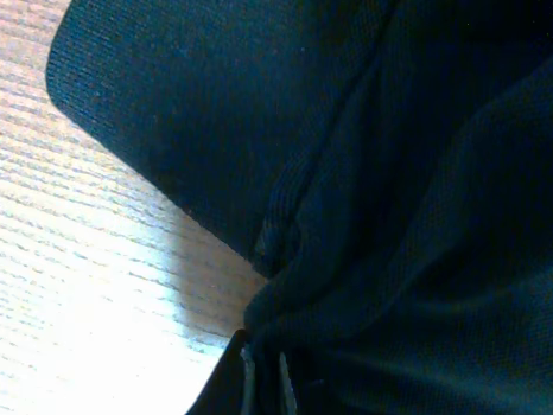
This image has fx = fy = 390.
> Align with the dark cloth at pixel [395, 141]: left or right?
Right
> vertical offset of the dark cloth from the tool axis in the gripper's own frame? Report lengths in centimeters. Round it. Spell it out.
Up by five centimetres
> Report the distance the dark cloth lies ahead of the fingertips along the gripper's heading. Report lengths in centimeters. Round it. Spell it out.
Two centimetres
